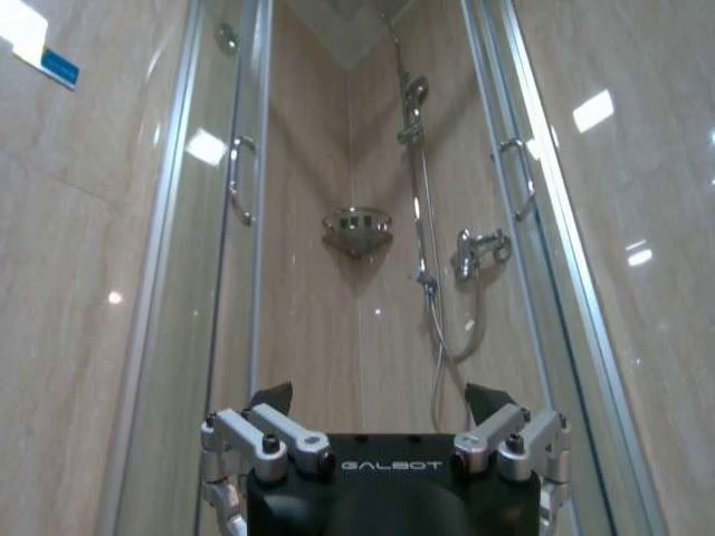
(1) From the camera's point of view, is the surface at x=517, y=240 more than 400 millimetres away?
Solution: yep
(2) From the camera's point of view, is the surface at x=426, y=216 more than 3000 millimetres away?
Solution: nope
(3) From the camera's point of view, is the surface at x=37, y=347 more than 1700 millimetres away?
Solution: nope
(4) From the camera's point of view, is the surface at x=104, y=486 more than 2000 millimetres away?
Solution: nope
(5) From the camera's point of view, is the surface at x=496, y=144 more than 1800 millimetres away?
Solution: nope
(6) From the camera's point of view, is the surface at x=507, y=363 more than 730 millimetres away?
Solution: yep
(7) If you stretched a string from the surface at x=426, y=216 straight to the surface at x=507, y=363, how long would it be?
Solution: approximately 555 millimetres
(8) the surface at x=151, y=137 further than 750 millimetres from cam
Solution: yep
